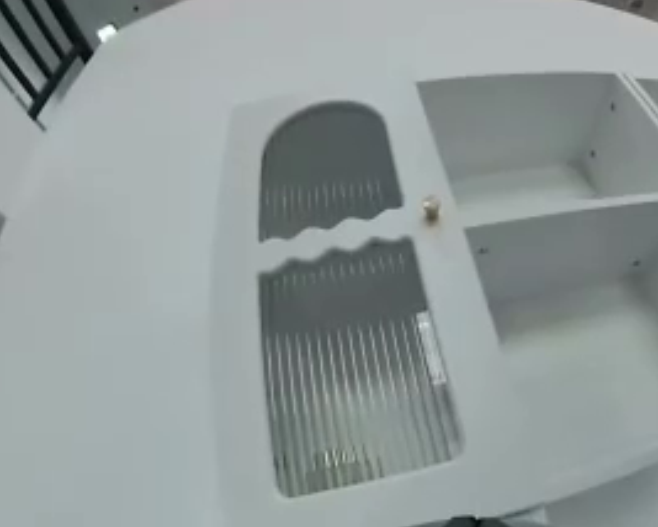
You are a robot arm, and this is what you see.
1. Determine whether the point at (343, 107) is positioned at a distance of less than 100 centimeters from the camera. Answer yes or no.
Yes.
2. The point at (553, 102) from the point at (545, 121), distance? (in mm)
47 millimeters.
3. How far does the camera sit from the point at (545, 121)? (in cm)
64.0 centimeters.
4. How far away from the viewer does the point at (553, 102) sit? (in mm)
602 millimeters.
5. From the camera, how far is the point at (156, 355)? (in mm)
718 millimeters.
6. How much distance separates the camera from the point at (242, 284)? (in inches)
17.7 inches.
